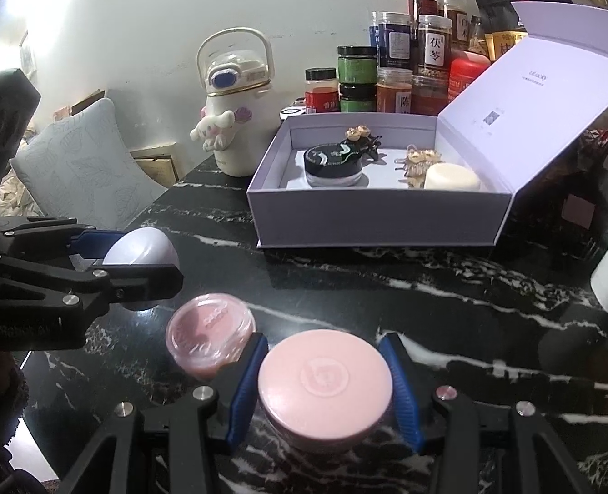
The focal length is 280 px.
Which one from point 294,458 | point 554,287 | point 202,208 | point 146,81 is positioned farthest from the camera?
point 146,81

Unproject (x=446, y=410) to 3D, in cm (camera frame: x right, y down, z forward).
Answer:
(4.1, 4.7, 6.4)

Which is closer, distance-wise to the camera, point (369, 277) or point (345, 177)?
point (369, 277)

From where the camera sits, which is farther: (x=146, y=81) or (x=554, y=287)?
(x=146, y=81)

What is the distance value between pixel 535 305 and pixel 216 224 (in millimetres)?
317

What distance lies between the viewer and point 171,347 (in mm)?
145

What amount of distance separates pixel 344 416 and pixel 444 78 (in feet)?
1.677

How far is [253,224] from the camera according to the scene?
28.2 cm

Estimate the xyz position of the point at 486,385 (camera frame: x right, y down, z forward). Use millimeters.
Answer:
(114, 86, 132)

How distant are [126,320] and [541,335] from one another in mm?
343

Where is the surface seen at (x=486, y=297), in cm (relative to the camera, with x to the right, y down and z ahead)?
(14.2, 3.7, 18.2)

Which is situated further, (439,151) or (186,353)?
(439,151)

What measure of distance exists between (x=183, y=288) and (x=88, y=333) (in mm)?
111

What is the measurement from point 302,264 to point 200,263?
9.6cm

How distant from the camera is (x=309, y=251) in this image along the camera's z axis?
243mm

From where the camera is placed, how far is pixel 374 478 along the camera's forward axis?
4.18 inches

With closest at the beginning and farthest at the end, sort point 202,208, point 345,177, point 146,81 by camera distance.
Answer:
point 345,177 < point 202,208 < point 146,81

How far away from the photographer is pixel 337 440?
73mm

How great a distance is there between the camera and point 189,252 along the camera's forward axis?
0.856 ft

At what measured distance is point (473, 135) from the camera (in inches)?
10.16

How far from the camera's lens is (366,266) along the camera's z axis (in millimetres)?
222

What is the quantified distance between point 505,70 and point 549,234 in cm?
22.1

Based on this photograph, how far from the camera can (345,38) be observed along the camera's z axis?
494mm
